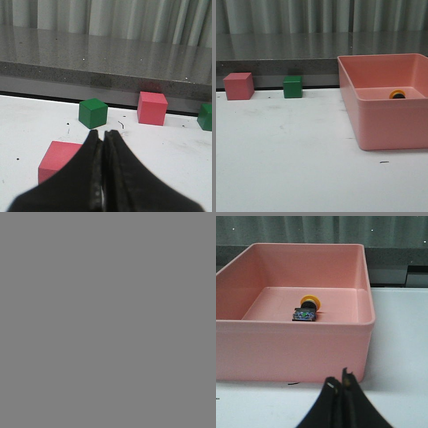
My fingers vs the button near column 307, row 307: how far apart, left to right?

It comes to 0.057 m to the left.

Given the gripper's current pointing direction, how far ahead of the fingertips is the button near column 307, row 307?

0.322 m more.

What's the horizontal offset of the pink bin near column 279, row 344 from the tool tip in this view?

It comes to 0.070 m to the left.

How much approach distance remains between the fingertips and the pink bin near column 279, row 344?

I'd say 0.158 m.

